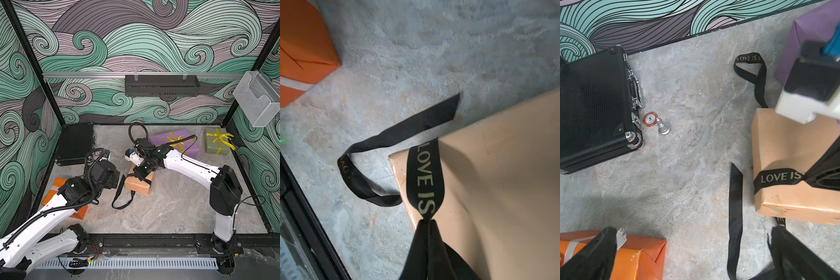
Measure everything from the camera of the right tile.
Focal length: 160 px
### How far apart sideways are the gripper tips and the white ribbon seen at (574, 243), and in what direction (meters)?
left: 0.163m

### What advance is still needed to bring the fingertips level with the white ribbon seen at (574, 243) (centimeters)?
7.2cm

